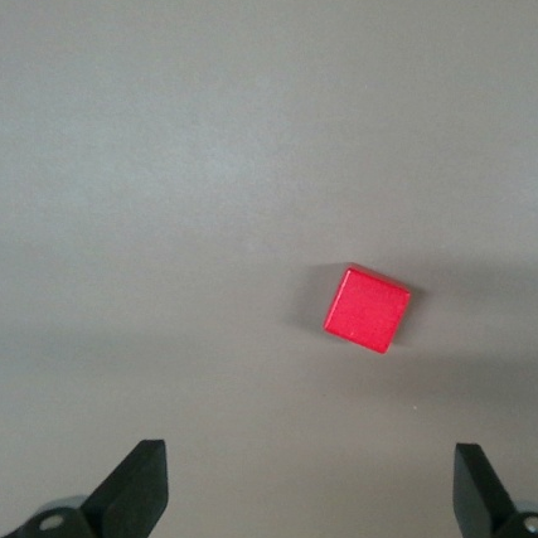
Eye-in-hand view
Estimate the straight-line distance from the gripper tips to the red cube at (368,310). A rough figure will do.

0.20 m

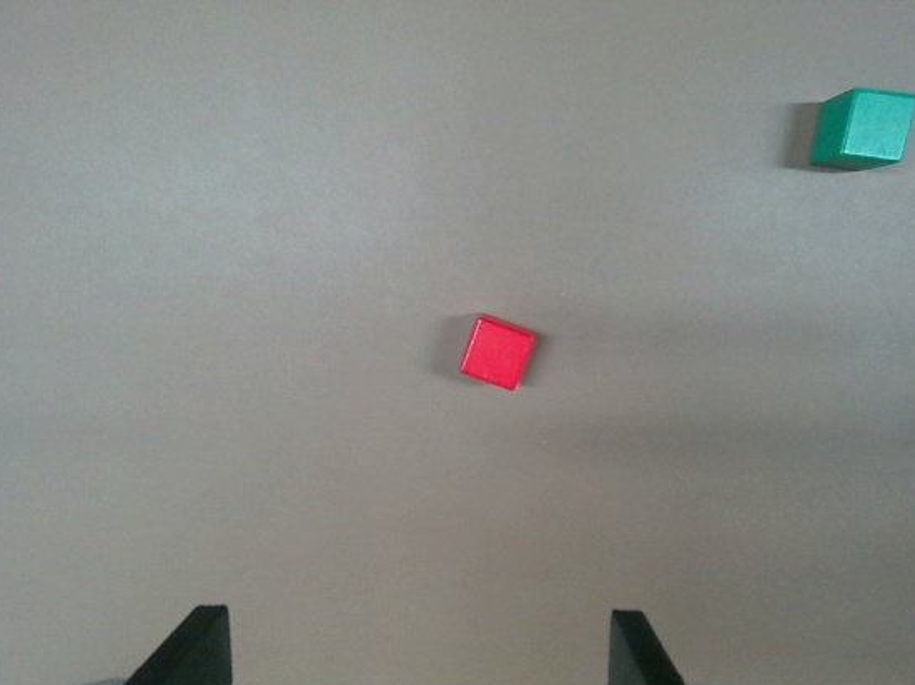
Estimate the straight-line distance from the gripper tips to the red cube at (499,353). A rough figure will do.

0.39 m

